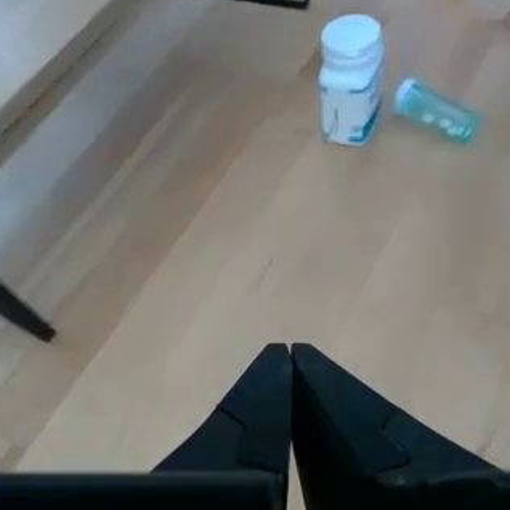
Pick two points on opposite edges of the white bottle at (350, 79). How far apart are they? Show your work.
Actual size ~ 4.3 cm
Edge pixels: (319, 78), (380, 81)
Apparent size = sqrt((380 - 319)**2 + (81 - 78)**2) = 61 px
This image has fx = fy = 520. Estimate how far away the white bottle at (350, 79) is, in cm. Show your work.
Depth = focal length * actual size / apparent size = 520 * 4.3 / 61 = 36.7 cm
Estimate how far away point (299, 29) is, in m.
0.500
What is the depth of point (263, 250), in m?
0.375
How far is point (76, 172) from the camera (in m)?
0.460
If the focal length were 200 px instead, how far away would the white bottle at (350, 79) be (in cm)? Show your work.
Depth = focal length * actual size / apparent size = 200 * 4.3 / 61 = 14.1 cm
